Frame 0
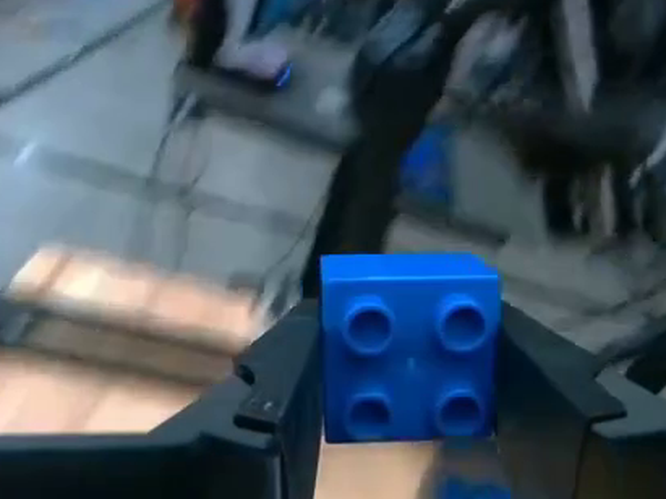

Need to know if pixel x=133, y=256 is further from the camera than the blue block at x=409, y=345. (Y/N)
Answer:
Y
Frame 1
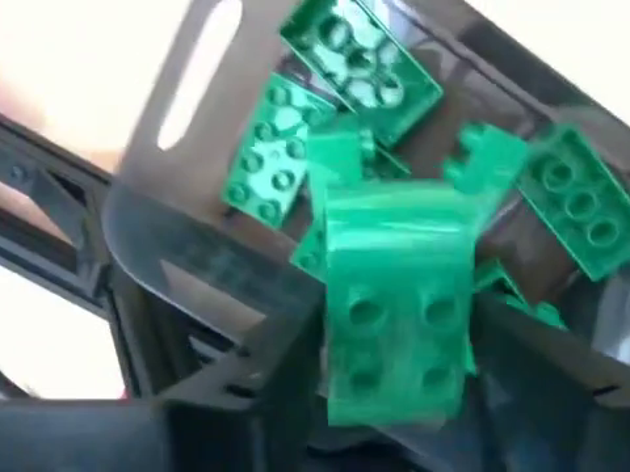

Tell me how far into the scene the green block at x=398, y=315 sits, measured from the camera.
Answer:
0.09 metres
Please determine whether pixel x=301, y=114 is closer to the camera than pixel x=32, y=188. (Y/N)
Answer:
Y
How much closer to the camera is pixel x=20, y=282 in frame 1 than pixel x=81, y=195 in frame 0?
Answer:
1.91 metres
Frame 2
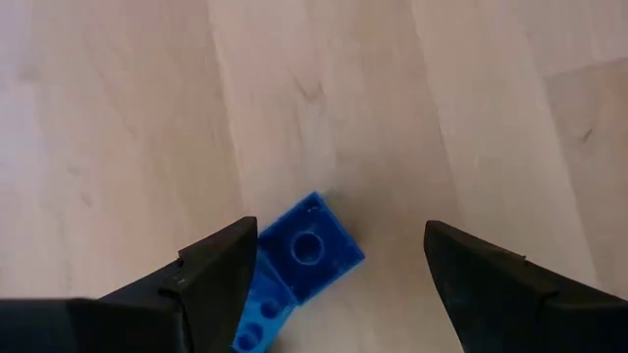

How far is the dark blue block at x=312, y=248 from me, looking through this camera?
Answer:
0.12 metres
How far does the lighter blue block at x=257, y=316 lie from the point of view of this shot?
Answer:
0.12 metres
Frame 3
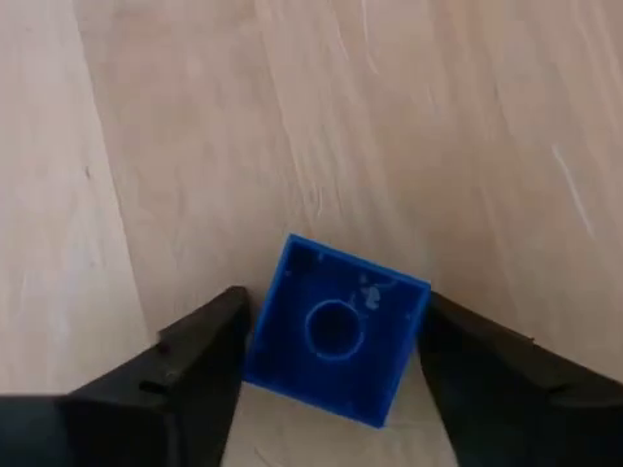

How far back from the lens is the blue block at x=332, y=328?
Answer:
0.09 metres
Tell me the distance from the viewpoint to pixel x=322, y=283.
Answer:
0.09 metres
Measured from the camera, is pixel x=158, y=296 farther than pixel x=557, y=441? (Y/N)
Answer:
Y
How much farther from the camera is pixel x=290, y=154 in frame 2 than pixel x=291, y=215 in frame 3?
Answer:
0.04 metres
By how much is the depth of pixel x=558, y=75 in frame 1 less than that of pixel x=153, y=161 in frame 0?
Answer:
2.37 metres
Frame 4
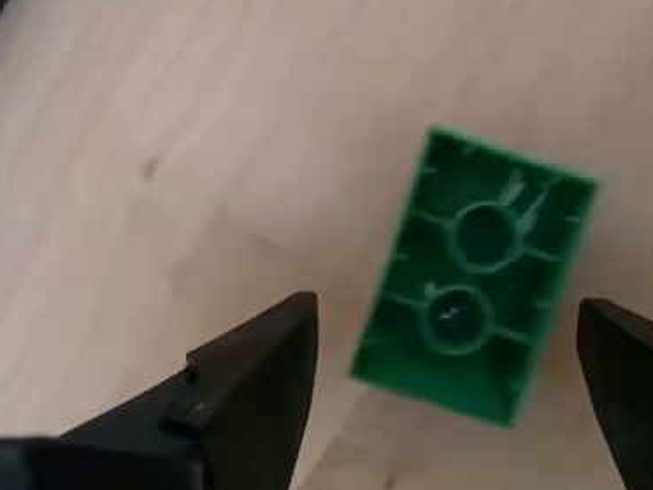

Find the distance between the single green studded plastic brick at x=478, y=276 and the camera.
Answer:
0.11 metres
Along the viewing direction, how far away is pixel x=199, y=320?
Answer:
0.13 metres
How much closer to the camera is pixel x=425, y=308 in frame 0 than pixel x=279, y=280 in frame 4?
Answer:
0.04 metres
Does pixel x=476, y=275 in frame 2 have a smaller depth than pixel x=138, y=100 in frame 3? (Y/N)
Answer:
Y
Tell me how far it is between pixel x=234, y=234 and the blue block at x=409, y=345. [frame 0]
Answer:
2.26 metres
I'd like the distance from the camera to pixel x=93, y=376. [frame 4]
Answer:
0.13 metres
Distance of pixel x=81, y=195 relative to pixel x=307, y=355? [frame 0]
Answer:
2.36 metres
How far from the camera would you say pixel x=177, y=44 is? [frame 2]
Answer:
0.16 metres
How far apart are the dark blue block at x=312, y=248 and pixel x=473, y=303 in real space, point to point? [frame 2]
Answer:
0.06 metres
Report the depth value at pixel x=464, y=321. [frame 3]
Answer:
0.09 metres
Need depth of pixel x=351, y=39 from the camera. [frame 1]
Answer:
0.17 metres
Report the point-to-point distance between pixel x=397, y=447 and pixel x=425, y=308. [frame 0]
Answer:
0.58 metres
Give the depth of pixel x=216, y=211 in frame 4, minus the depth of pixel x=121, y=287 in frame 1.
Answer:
-0.05 metres
